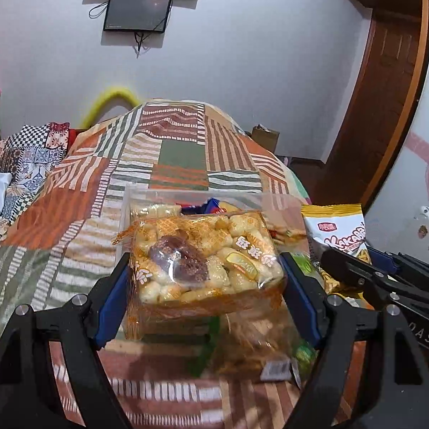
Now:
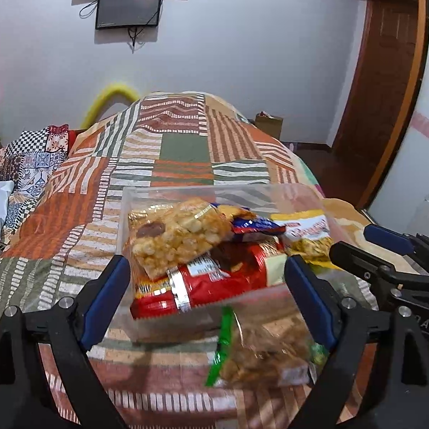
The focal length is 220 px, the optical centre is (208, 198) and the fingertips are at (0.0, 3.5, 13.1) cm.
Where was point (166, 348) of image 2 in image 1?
[156, 339]
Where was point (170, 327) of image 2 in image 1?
[162, 321]
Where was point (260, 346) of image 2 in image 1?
[246, 339]
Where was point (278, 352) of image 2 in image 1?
[262, 346]
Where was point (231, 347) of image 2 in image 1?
[219, 340]
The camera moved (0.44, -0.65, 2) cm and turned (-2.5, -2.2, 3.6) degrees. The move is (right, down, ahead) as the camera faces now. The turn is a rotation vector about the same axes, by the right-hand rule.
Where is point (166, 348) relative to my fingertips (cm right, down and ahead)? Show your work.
Match in image 1: (156, 339)
Lens distortion: too large to triangulate
Depth by eye ≈ 17.3 cm
Right of the camera ≈ -4.1 cm
Down from the camera ≈ 14.4 cm
From the fingertips = (right, down, depth) - fingertips = (-4.1, 14.4, 17.3) - (0.0, 3.5, 13.1) = (-4.1, 10.9, 4.2) cm
Is that point where the fingertips would close? no
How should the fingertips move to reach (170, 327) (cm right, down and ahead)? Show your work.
Match in image 1: (162, 321)
Lens distortion: too large to triangulate
Depth by eye ≈ 16.5 cm
Right of the camera ≈ -3.3 cm
Down from the camera ≈ 11.2 cm
From the fingertips = (right, down, depth) - fingertips = (-3.3, 11.2, 16.5) - (0.0, 3.5, 13.1) = (-3.3, 7.7, 3.4) cm
Is that point where the fingertips would close? no
